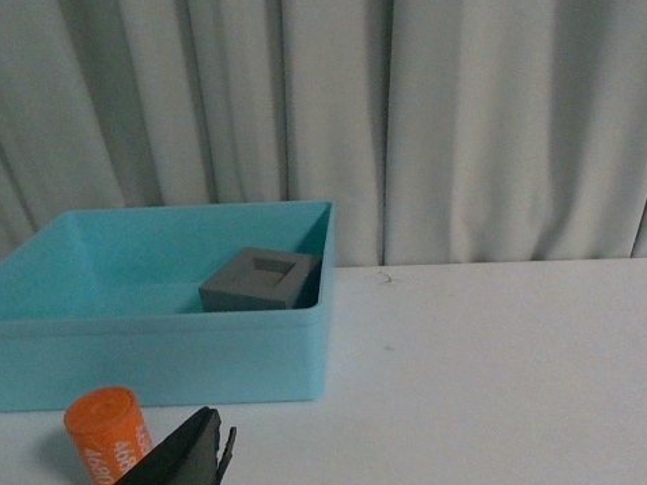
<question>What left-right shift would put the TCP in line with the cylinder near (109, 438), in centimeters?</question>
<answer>Left 18.2 centimeters.</answer>
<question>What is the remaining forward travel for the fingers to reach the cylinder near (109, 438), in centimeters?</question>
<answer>18.1 centimeters.</answer>
